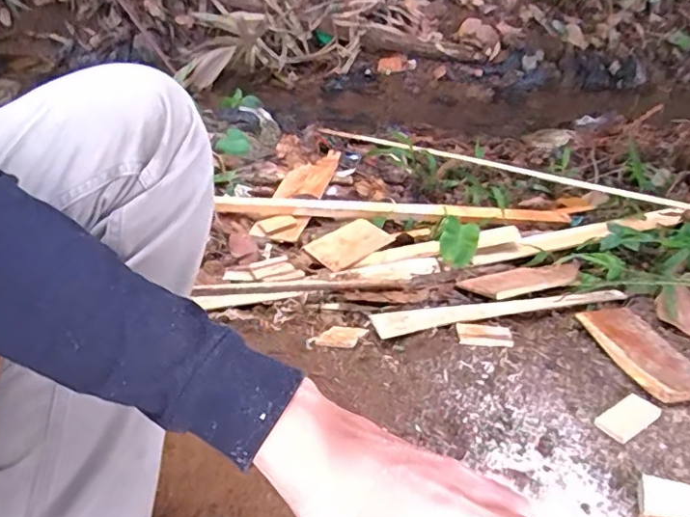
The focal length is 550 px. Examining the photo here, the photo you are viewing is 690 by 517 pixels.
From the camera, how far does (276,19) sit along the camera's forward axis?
2.27 meters

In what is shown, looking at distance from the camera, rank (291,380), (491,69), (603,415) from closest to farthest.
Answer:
(291,380), (603,415), (491,69)

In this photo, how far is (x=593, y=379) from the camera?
68.2cm

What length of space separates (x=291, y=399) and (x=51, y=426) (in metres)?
0.19

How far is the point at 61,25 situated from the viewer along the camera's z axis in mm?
2189

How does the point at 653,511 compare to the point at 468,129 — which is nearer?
the point at 653,511

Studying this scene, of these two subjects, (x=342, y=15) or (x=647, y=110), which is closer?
(x=647, y=110)

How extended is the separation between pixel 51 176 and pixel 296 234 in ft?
2.59

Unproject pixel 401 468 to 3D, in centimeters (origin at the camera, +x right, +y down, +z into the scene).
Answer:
(2.9, 10.6, 28.0)

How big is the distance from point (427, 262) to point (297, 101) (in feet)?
4.23

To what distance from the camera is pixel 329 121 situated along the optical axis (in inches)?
76.20

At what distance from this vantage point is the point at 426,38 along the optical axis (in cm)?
240.2

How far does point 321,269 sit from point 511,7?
2064mm

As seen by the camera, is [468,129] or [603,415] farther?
[468,129]

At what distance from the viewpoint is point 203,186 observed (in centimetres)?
43.7

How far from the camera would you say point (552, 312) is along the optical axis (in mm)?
832

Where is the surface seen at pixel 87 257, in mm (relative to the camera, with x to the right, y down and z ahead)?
(-139, -1, 299)

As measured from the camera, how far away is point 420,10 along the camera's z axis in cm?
242.4

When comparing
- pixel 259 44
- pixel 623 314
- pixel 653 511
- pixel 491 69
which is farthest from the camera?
pixel 491 69

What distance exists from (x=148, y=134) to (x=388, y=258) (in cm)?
72.7

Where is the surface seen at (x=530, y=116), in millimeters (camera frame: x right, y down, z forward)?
(751, -578, 2212)

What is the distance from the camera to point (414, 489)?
27.4 cm

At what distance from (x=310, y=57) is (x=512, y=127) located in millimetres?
891
